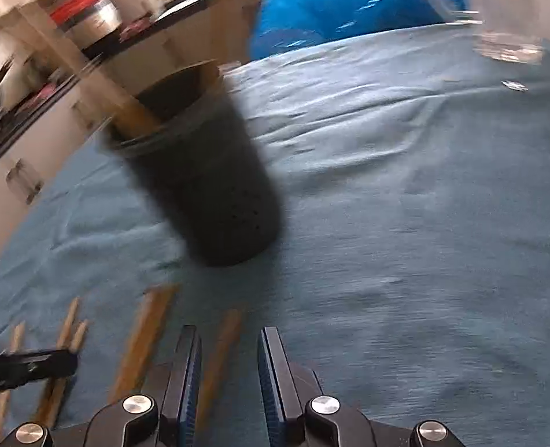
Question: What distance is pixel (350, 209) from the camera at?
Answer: About 214 millimeters

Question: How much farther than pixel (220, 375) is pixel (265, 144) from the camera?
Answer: About 137 millimeters

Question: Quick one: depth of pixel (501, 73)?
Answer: About 264 millimeters

